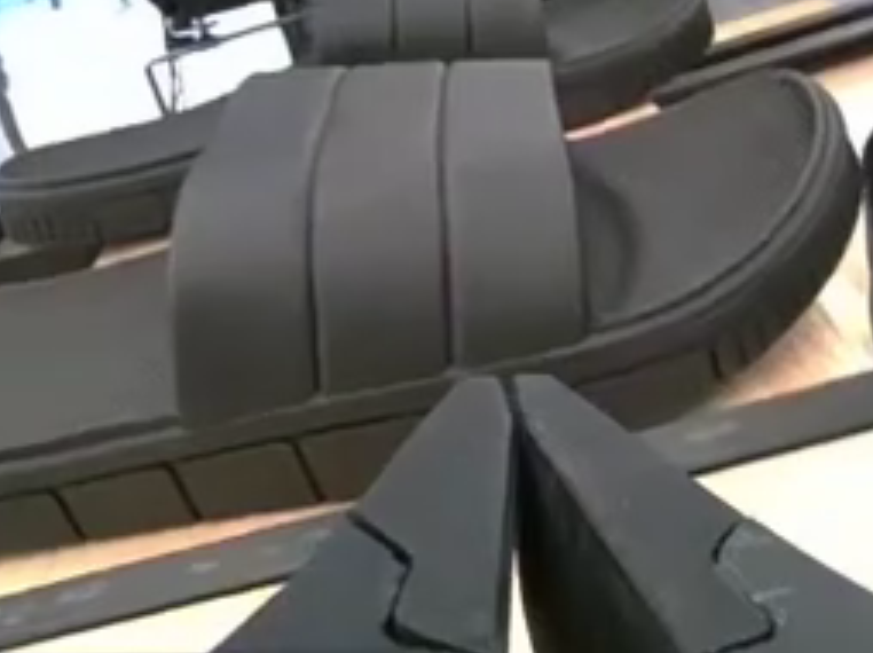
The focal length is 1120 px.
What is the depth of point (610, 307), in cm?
19.8
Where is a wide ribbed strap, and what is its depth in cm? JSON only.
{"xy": [372, 235], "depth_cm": 19.4}
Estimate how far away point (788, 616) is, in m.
0.061
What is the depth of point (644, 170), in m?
0.255
